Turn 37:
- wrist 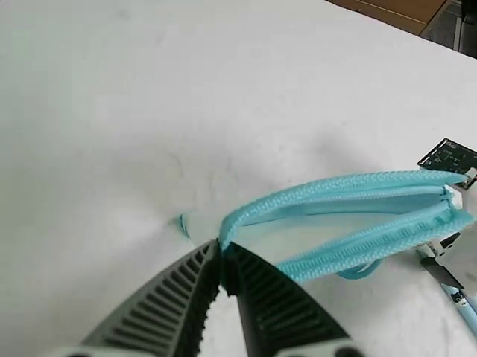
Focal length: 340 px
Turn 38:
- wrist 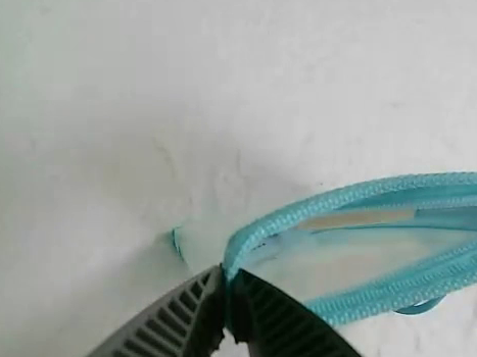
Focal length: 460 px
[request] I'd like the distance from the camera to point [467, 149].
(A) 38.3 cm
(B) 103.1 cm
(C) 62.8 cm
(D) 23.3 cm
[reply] (A) 38.3 cm
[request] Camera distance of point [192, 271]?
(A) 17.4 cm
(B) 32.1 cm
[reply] (B) 32.1 cm
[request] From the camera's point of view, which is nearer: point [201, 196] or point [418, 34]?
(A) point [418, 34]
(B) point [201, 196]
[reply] (B) point [201, 196]
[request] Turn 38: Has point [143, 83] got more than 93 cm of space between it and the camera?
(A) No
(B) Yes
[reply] (A) No
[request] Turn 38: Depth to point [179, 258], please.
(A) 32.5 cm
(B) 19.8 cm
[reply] (A) 32.5 cm
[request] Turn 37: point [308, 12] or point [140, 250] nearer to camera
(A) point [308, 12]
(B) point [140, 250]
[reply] (B) point [140, 250]
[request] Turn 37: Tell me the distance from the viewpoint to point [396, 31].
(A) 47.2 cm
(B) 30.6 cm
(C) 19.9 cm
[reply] (A) 47.2 cm
